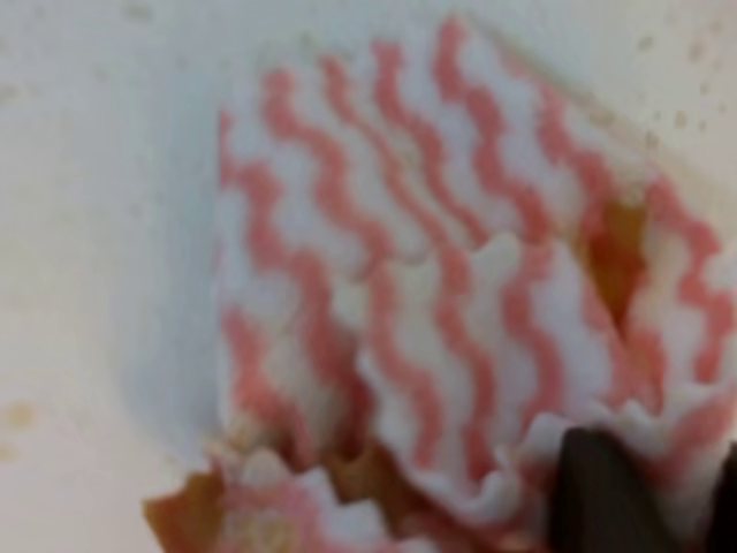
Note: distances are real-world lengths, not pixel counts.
The distance of the point at 665,104 from the point at 20,294 is about 6 inches.
The distance of the point at 54,199 from the point at 582,68 is about 5 inches.
The distance of the point at 308,36 from the point at 106,98 is about 2 inches.
Ranking the point at 20,294 and the point at 582,68 by depth, the farther comes out as the point at 582,68.
